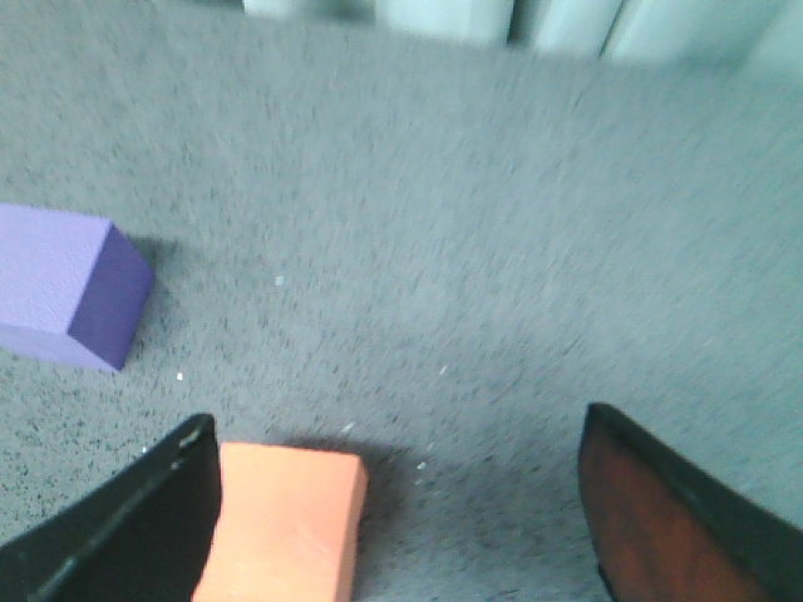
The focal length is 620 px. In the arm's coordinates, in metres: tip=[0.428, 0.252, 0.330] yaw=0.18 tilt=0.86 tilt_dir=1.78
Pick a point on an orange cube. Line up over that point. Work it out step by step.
Orange cube: pixel (286, 519)
Where the gripper would land: (428, 560)
Error right in the picture ≈ -0.056 m
Error up in the picture ≈ 0.010 m
Picture right, in the arm's axes = (cos(yaw), sin(yaw)) = (cos(0.18), sin(0.18)) = (0.984, 0.179)
Picture up, in the arm's axes = (-sin(yaw), cos(yaw)) = (-0.179, 0.984)
Move = error right × picture right + error up × picture up = -0.056 × (0.984, 0.179) + 0.010 × (-0.179, 0.984) = (-0.057, 0.000) m
Goal = tip + move = (0.428, 0.252) + (-0.057, 0.000) = (0.371, 0.252) m
Distance to move = √((-0.057)² + 0.000²) = 0.057 m
Already lined up (within 0.02 m)? 0.057 ≥ 0.02, so no
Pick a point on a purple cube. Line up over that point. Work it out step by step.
Purple cube: pixel (63, 302)
Where the gripper would land: (428, 560)
Error right in the picture ≈ -0.163 m
Error up in the picture ≈ 0.105 m
Picture right, in the arm's axes = (cos(yaw), sin(yaw)) = (cos(0.18), sin(0.18)) = (0.984, 0.179)
Picture up, in the arm's axes = (-sin(yaw), cos(yaw)) = (-0.179, 0.984)
Move = error right × picture right + error up × picture up = -0.163 × (0.984, 0.179) + 0.105 × (-0.179, 0.984) = (-0.179, 0.074) m
Goal = tip + move = (0.428, 0.252) + (-0.179, 0.074) = (0.249, 0.326) m
Distance to move = √((-0.179)² + 0.074²) = 0.194 m
Already lined up (within 0.02 m)? 0.194 ≥ 0.02, so no
